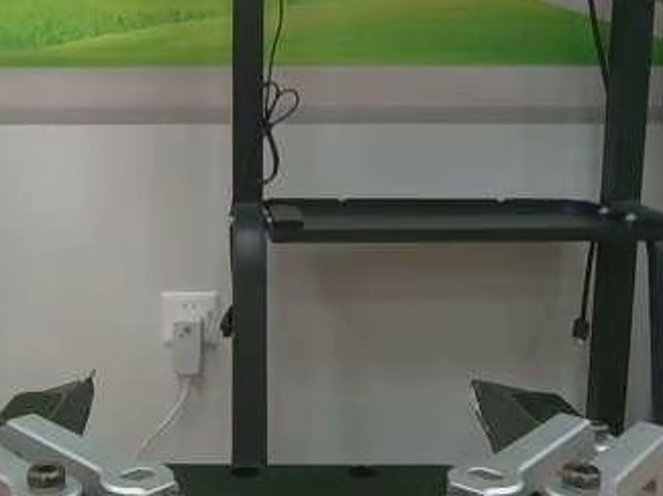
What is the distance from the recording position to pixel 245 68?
1.033 meters

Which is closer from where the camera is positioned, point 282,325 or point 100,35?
point 100,35

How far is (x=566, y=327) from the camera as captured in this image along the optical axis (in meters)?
1.296

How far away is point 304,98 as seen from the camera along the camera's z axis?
118.8cm

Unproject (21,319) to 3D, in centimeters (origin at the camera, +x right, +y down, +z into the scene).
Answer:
(-48.4, 11.2, 120.9)

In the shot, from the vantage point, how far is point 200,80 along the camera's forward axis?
116.5cm

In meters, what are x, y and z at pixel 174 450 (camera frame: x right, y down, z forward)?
(-0.252, 0.323, 1.274)

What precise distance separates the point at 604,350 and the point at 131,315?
2.288ft

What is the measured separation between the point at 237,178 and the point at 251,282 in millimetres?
167

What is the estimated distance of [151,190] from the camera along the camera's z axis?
1.190 m

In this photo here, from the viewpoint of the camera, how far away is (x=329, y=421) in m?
1.287

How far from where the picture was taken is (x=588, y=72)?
122.2 cm

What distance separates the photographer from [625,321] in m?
1.172

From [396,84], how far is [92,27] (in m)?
0.457

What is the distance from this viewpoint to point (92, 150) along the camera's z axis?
1169 mm

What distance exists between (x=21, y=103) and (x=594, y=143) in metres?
0.864

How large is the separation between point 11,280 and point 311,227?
54.1cm

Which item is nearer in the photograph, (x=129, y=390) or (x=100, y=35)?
(x=100, y=35)

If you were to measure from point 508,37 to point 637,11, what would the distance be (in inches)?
7.16

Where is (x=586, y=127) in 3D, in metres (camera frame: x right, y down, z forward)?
(0.380, -0.182, 1.239)

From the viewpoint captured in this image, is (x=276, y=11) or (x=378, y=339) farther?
(x=378, y=339)
